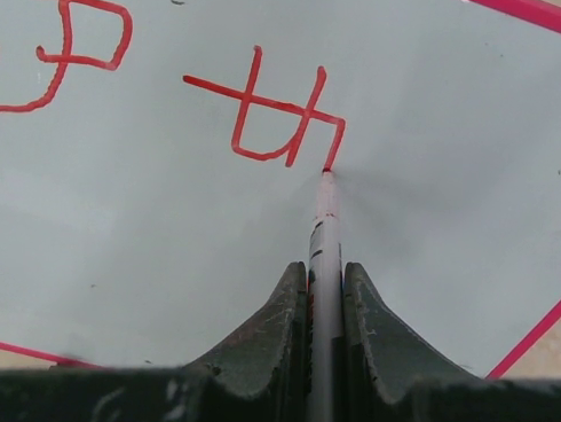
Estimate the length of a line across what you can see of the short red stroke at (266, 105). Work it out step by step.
Actual span: about 5.8 cm
Endpoints: (183, 79), (344, 131)
Span in pixels = sqrt((344 - 183)^2 + (131 - 79)^2) = 169 px
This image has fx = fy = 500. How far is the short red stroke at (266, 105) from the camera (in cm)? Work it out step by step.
Distance = focal length * actual span / span in pixels = 500 * 5.8 / 169 = 17.2 cm
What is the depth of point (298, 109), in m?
0.172
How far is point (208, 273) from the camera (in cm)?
23.6
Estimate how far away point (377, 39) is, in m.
0.153
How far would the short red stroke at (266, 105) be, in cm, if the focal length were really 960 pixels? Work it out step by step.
Distance = focal length * actual span / span in pixels = 960 * 5.8 / 169 = 32.9 cm
